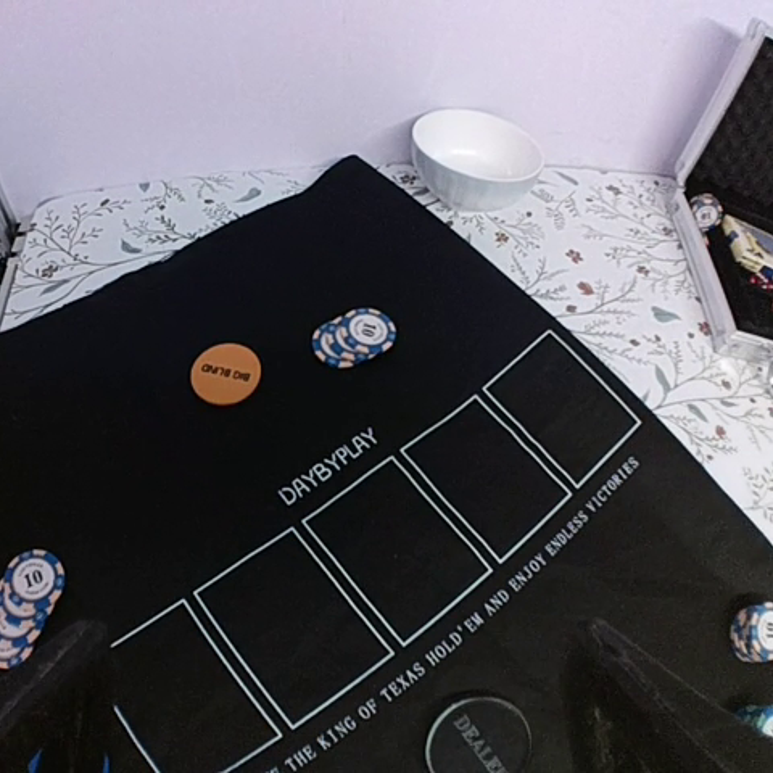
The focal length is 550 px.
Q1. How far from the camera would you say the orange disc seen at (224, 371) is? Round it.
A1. 0.37 m

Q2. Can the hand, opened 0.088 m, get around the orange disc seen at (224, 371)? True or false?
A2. true

